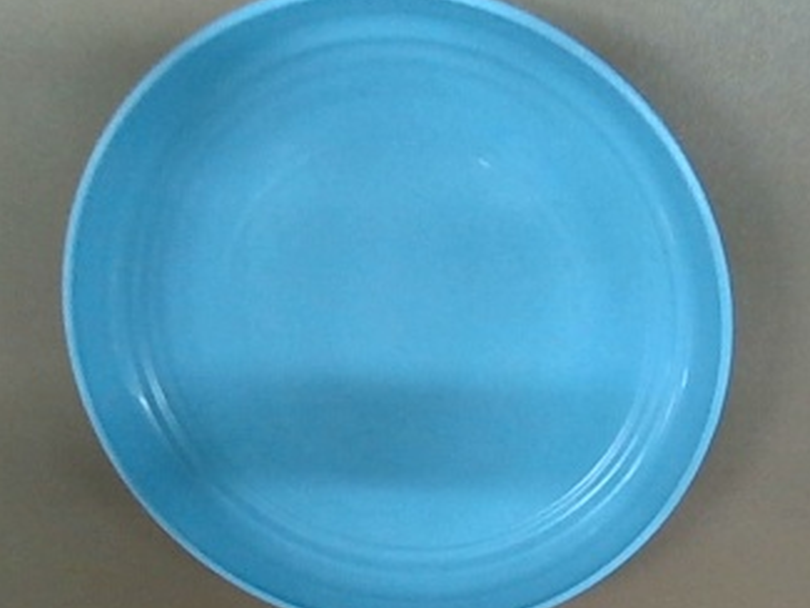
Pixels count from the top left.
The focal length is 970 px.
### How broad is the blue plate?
Around 19.4 cm, I'd say.

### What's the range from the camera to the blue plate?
30.1 cm or so.

